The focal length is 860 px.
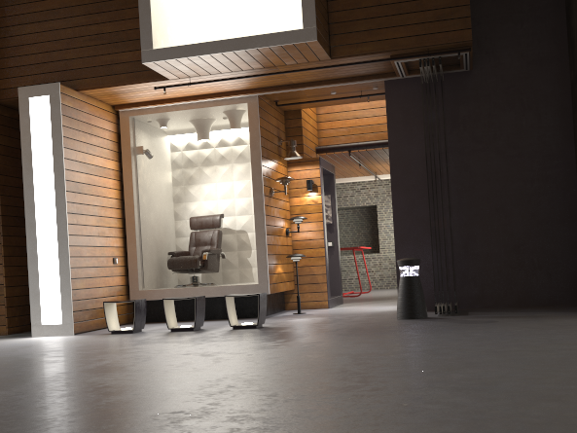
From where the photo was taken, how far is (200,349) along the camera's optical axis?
7430 mm

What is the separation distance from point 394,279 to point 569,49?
10.5 m

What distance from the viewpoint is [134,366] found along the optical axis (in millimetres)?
6361

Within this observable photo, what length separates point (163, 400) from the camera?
4.57 meters

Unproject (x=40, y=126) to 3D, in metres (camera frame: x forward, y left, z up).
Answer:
(10.43, 3.04, 1.10)

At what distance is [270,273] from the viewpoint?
11.7 meters

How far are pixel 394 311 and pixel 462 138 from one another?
240 centimetres

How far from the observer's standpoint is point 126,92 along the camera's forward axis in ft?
36.7

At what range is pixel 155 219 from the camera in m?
12.8

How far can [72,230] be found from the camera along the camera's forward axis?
10.4m

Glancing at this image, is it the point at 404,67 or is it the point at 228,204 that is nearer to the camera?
the point at 404,67

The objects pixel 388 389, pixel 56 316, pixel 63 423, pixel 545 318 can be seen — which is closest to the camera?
pixel 63 423

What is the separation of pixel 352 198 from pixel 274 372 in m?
15.6

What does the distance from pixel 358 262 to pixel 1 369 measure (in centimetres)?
1480

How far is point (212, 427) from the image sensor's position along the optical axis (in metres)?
3.70

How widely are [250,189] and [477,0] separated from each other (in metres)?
4.32

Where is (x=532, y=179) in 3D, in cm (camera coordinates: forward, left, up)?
(1106, -304, 45)

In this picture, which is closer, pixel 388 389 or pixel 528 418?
pixel 528 418

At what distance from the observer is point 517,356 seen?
18.8 feet

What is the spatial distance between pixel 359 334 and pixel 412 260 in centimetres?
195

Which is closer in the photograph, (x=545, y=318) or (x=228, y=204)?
(x=545, y=318)

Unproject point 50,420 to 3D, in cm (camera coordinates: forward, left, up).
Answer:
(408, 116, -99)

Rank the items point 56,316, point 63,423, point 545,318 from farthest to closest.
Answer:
1. point 56,316
2. point 545,318
3. point 63,423
